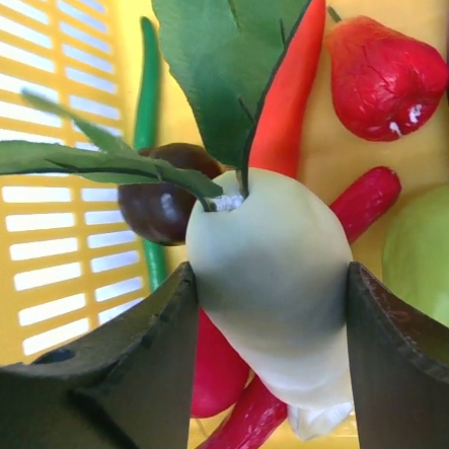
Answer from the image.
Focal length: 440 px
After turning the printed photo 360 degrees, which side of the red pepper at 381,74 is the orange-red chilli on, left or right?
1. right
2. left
2
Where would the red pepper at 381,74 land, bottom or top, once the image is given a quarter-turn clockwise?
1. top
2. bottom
2
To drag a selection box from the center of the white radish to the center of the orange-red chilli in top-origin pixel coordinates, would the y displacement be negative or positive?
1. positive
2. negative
2
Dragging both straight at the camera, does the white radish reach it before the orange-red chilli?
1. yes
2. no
1
